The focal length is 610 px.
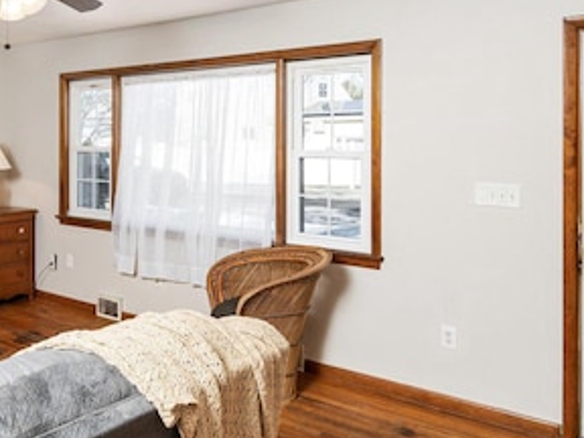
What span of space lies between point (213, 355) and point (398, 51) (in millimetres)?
2471

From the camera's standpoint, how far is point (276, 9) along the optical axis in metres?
3.89

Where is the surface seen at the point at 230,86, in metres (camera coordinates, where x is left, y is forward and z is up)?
(0.43, 4.10, 0.91)

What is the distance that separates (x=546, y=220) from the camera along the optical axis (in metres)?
3.36

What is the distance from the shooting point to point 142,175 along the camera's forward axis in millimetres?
4484

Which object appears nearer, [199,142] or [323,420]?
[323,420]

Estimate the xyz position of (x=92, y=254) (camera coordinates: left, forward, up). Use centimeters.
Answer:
(166, 491, -30)

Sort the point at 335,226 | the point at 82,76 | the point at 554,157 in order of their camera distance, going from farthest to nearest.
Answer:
the point at 82,76 > the point at 335,226 > the point at 554,157

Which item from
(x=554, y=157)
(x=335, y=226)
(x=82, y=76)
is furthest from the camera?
(x=82, y=76)

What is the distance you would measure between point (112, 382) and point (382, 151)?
8.43ft

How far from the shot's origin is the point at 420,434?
11.2 feet

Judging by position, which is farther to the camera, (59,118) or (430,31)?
(59,118)

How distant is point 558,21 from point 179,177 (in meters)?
2.49

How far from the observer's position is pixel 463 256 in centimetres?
356

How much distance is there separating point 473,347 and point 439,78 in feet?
4.71

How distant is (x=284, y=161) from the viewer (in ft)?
13.0

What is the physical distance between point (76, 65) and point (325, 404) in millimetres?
3218

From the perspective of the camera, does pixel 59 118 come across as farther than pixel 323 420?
Yes

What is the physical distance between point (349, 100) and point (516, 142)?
3.09 feet

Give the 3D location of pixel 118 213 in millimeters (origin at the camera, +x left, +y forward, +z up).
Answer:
(1358, 4620, 35)

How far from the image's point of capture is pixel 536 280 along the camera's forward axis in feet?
11.2

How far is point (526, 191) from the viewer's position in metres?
3.38

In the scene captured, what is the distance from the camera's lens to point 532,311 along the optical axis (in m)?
3.44
